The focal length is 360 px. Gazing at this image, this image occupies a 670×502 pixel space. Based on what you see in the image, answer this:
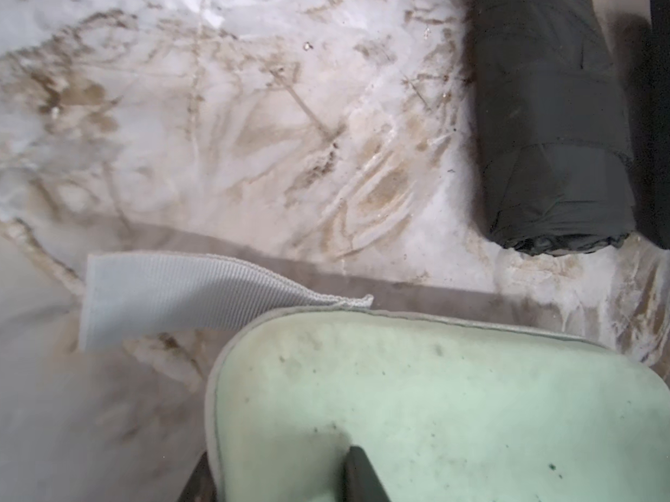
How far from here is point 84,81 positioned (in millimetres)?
100

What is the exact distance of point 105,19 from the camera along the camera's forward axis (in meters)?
0.11

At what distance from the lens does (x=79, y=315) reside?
0.09 metres

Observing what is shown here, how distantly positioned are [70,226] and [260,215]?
2.22 inches

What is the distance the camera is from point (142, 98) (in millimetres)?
108

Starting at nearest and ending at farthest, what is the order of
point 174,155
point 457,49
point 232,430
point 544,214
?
point 232,430 → point 174,155 → point 544,214 → point 457,49

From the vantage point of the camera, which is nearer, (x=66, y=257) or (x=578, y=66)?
(x=66, y=257)

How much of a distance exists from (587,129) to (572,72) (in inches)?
0.90

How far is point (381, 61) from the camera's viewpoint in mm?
158

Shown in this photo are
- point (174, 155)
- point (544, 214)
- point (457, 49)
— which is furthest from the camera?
point (457, 49)

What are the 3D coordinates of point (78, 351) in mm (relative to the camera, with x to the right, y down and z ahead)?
(-70, 26, 91)

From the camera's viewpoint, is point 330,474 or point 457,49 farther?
point 457,49

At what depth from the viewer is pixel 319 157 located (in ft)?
0.45

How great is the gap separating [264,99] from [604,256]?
0.650ft

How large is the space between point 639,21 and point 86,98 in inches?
13.13

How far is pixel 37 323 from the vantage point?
0.285ft

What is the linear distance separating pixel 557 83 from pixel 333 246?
0.11 metres

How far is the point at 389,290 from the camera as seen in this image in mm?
145

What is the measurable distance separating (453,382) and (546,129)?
0.10 m

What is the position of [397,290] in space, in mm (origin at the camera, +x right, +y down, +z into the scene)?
(23, 15, 147)

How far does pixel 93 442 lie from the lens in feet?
0.29

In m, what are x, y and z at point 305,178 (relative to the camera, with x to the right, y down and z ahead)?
(-0.012, -0.024, 0.133)

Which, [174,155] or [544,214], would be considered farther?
[544,214]
